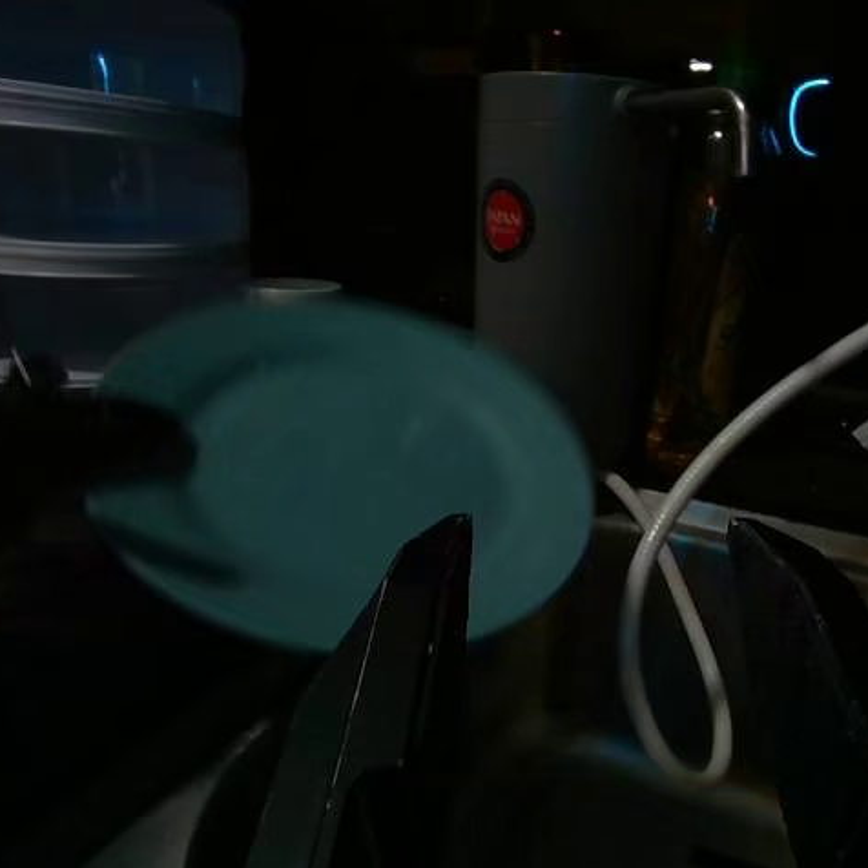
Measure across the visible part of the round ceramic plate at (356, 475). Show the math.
Actual span ≈ 16.9 cm
Edge pixels: (156, 482), (588, 468)
Span in the image = √((588 − 156)² + (482 − 468)²) = 432 px
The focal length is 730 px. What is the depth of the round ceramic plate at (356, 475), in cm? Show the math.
Distance from the camera = focal length × actual span ÷ span in the image = 730 × 16.9 ÷ 432 = 28.6 cm
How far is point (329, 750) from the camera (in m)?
0.067
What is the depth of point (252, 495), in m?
0.286
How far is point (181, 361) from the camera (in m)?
0.292
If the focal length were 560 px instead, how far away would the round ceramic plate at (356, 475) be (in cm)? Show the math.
Distance from the camera = focal length × actual span ÷ span in the image = 560 × 16.9 ÷ 432 = 21.9 cm
